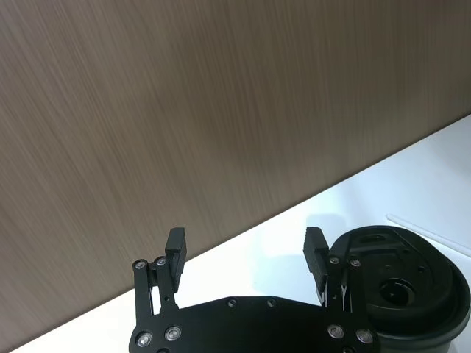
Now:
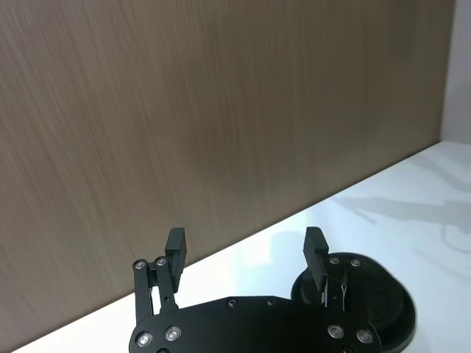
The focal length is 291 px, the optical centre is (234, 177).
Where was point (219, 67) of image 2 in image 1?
[230, 32]
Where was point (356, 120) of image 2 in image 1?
[390, 84]
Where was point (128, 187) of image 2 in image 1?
[142, 169]
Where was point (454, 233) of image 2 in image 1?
out of view
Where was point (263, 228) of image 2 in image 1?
[289, 207]
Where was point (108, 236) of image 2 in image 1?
[126, 220]
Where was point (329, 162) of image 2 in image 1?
[360, 132]
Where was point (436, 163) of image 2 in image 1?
out of view
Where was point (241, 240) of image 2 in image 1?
[267, 221]
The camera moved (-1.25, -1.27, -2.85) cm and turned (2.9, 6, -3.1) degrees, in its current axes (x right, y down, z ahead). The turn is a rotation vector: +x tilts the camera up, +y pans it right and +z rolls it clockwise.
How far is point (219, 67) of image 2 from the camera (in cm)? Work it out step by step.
Match in image 1: (230, 32)
Lens distortion: small
Without the rotation = (230, 32) rotated by (-2.9, -6, 3.1) degrees = (207, 48)
Parallax in y = 48 - 67 = -19 px
Pixels from centre = 48 - 177 = -129 px
Depth = (focal length * move down - pixels from centre * move ahead) / parallax = (291 * (-1.27) - (-129) * (-2.85)) / (-19) = (-369.57 - 367.65) / (-19) = -737.22 / (-19) = 38.8 cm
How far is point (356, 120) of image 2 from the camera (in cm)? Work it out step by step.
Match in image 1: (390, 84)
Lens distortion: small
Without the rotation = (390, 84) rotated by (-2.9, -6, 3.1) degrees = (355, 111)
Parallax in y = 111 - 120 = -9 px, too small to triangulate
Depth by eye ≈ 54.6 cm
